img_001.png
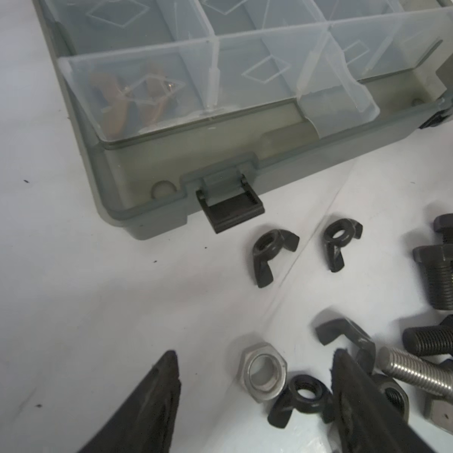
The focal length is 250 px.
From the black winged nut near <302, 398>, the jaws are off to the left as seen in the photo.
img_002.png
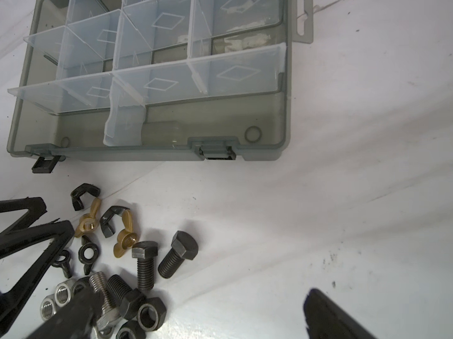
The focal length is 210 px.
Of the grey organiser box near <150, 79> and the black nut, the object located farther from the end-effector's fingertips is the grey organiser box.
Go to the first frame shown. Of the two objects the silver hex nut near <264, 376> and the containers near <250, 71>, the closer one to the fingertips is the silver hex nut.
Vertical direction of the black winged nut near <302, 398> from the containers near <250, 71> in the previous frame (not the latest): down
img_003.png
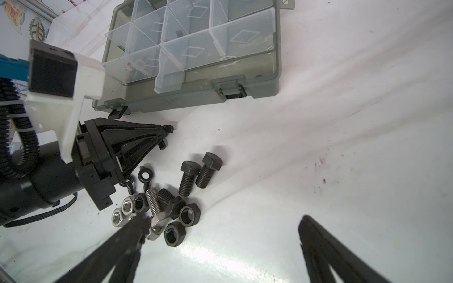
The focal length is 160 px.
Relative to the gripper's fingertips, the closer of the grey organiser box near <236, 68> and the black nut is the black nut.
